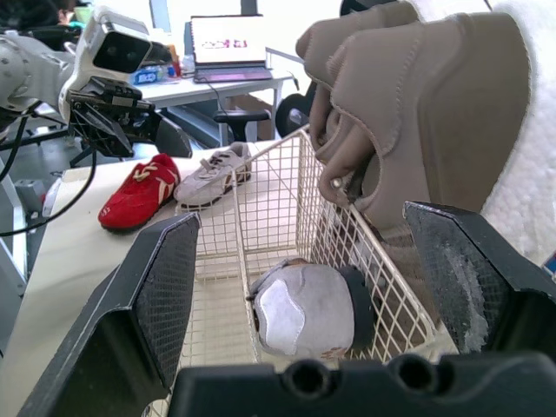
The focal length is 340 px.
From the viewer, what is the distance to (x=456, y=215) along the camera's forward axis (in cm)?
7.8

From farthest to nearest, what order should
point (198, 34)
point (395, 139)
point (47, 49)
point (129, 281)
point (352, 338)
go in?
point (198, 34), point (47, 49), point (352, 338), point (395, 139), point (129, 281)

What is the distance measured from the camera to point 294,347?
0.187 metres

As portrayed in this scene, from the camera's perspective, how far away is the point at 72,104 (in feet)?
0.957

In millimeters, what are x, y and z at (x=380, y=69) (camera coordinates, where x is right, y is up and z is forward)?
(42, 57, 139)

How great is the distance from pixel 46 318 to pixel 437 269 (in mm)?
433

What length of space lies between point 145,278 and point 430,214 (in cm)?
7.0

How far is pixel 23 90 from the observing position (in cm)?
34.6

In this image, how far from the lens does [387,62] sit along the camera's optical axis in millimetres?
138

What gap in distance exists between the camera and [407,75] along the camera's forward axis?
0.134 metres

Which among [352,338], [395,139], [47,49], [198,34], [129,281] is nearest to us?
[129,281]

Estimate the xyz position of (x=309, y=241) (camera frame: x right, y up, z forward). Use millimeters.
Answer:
(37, -39, 408)

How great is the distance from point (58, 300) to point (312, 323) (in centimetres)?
35.3

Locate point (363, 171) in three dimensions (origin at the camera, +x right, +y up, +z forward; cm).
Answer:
(5.3, 2.4, 21.4)

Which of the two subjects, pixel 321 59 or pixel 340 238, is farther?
pixel 340 238

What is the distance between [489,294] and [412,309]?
107 millimetres

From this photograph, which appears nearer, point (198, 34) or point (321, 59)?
point (321, 59)

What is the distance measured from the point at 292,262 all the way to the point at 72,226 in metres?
0.436

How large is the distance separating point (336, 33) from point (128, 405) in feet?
0.640

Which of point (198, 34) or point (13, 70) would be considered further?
point (198, 34)

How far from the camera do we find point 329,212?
0.972 feet

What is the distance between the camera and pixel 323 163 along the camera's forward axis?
248 mm

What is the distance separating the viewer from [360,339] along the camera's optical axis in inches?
7.72
